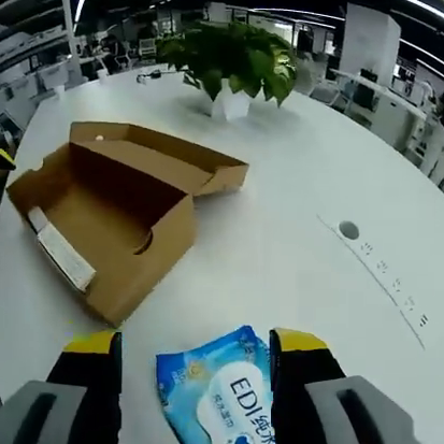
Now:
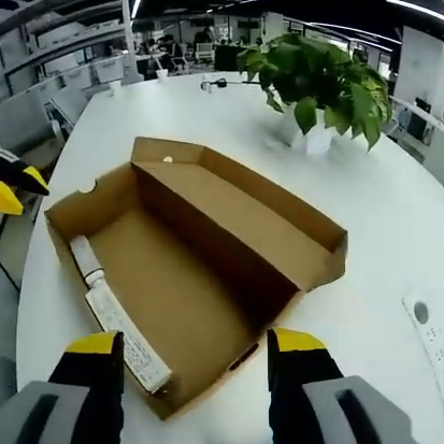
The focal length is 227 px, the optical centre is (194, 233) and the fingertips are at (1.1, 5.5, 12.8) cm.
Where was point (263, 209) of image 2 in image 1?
[176, 161]
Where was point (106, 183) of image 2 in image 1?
[52, 159]
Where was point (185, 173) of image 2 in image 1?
[113, 145]
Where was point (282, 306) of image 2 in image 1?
[172, 205]
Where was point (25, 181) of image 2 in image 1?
out of view
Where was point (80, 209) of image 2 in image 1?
[33, 183]
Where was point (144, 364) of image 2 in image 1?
[77, 270]
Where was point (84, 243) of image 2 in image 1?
[38, 210]
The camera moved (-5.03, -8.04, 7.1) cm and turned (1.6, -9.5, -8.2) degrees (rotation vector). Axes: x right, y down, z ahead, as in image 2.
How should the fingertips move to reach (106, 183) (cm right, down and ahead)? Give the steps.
Match in image 1: (52, 159)
Lens distortion: too large to triangulate
Estimated depth ≈ 30.9 cm
Right of the camera ≈ -12.8 cm
Down from the camera ≈ -7.3 cm
Offset = (right, down, depth) - fingertips = (-12.8, -7.3, 30.9) - (1.1, 5.5, 12.8) = (-13.9, -12.8, 18.1) cm
Between the fingers? no
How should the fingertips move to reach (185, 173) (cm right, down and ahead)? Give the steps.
Match in image 1: (113, 145)
Lens distortion: too large to triangulate
Estimated depth ≈ 34.6 cm
Right of the camera ≈ -1.4 cm
Down from the camera ≈ -9.3 cm
Offset = (right, down, depth) - fingertips = (-1.4, -9.3, 34.6) - (1.1, 5.5, 12.8) = (-2.5, -14.8, 21.8) cm
Between the fingers? no
